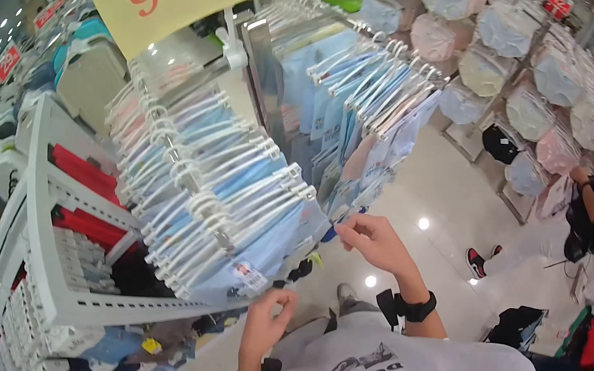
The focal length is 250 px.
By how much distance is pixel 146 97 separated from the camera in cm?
35.5

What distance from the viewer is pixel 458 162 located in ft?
5.267

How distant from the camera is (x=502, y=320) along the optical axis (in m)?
0.961

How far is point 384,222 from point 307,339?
318 millimetres

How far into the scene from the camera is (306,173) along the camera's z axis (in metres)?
0.861

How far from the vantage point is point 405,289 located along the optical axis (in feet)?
1.106

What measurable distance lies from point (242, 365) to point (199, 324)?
0.650 meters

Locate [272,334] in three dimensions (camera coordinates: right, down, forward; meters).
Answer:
(-0.042, 0.240, 0.345)

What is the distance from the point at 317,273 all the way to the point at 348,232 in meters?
1.249

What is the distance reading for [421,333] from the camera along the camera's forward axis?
0.322 meters

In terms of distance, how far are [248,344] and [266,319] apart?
0.186 ft

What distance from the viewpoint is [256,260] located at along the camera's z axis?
0.388m

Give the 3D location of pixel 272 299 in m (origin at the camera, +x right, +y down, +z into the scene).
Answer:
(-0.044, 0.191, 0.384)

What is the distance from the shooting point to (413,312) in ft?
1.054

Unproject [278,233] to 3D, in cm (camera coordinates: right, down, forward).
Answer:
(-2.9, 7.2, 37.2)

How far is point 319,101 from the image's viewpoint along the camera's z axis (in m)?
0.506

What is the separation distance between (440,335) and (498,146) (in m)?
1.526
